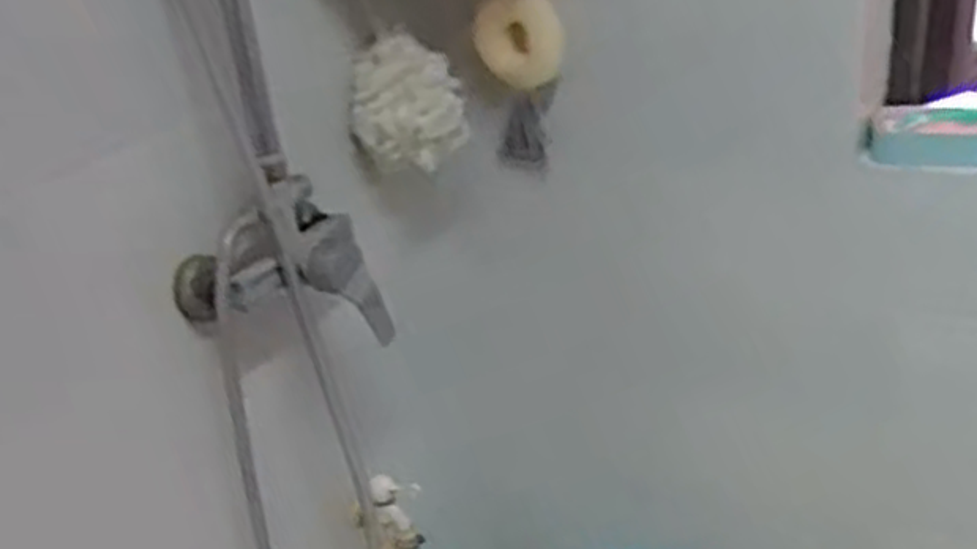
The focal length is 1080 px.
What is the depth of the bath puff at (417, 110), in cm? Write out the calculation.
Endpoints: (397, 30), (397, 171)
Actual span ≈ 14.3 cm
Apparent span = 171 − 30 = 141 px
Depth = focal length × actual span ÷ apparent span = 1080 × 14.3 ÷ 141 = 109.5 cm
